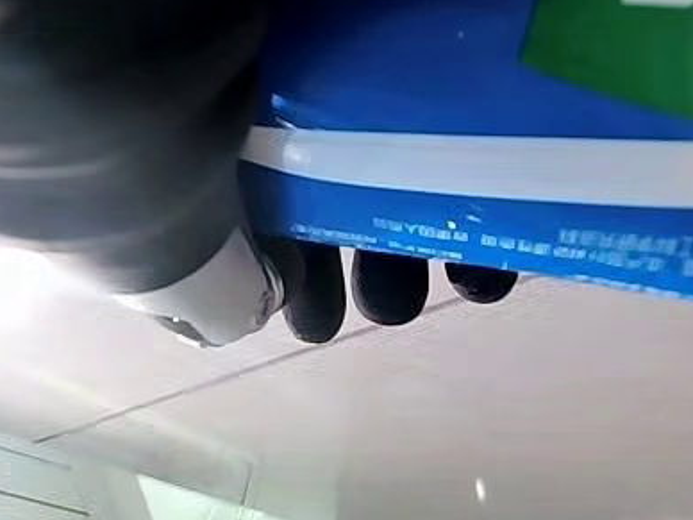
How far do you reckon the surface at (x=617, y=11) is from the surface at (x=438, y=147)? 2.7 centimeters
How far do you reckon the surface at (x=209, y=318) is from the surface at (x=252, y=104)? 3.9 centimeters
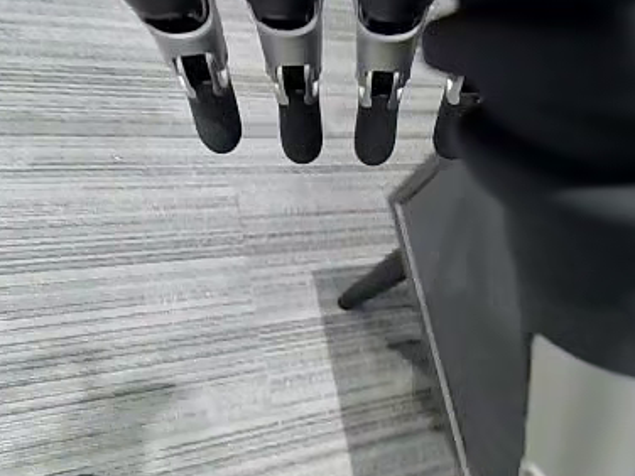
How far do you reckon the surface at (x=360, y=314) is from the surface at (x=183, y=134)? 32.5 centimeters
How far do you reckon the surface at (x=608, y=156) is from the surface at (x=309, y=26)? 10.9 centimeters
